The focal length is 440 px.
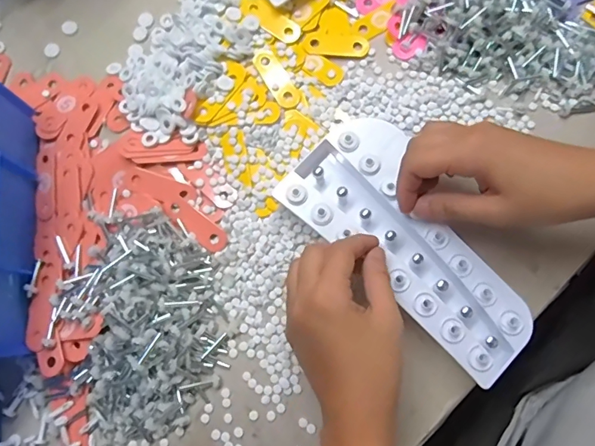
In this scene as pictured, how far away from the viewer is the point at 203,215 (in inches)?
15.98

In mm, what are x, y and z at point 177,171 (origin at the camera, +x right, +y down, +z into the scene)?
(-112, -48, 413)

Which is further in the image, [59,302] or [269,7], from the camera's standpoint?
[269,7]

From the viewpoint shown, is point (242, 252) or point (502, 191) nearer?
point (502, 191)

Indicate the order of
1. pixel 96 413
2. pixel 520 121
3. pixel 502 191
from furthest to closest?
pixel 520 121
pixel 96 413
pixel 502 191

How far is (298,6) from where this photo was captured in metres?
0.454

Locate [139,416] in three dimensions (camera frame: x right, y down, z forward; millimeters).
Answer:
(-131, 160, 365)

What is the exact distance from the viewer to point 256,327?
1.258ft

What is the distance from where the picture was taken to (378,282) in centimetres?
32.0

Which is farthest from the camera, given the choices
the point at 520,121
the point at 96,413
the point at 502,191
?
the point at 520,121

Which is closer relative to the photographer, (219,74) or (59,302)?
(59,302)

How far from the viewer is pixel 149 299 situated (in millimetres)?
370

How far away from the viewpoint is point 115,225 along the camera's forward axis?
0.397 meters

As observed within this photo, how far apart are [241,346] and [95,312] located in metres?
0.125

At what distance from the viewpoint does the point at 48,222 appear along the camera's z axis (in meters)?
0.408

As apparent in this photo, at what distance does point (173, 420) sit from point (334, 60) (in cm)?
36.0

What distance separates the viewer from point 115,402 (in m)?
0.370

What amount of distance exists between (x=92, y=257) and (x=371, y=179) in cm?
25.3

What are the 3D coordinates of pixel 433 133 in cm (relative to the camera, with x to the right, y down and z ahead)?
(10.6, -6.9, 34.3)

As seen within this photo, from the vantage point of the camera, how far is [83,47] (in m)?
0.462

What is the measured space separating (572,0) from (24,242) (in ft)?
1.836

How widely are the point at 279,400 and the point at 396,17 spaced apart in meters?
0.370

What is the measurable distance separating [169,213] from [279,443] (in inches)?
8.66
